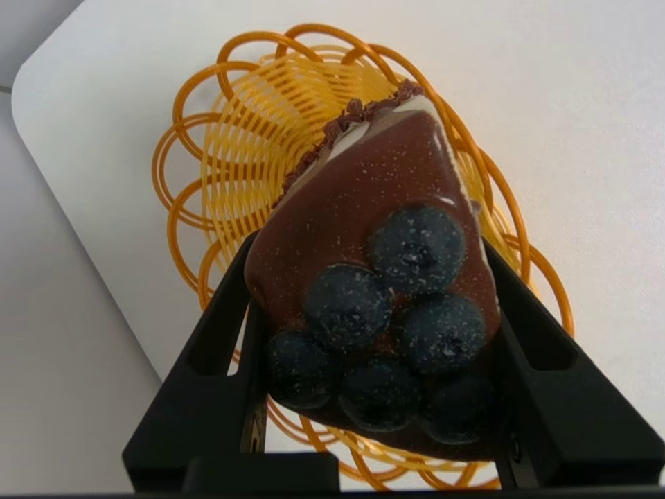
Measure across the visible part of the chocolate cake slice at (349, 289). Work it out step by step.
Actual size ≈ 5.0 cm
Endpoints: (263, 308), (486, 261)
Apparent size = √((486 − 263)² + (308 − 261)²) = 228 px
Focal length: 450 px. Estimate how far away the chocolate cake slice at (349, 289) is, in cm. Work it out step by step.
Depth = focal length × actual size / apparent size = 450 × 5.0 / 228 = 9.9 cm
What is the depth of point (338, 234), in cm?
9.5
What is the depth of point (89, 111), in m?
0.24
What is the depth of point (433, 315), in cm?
9.1
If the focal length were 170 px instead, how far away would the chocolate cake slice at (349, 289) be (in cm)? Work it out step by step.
Depth = focal length × actual size / apparent size = 170 × 5.0 / 228 = 3.7 cm
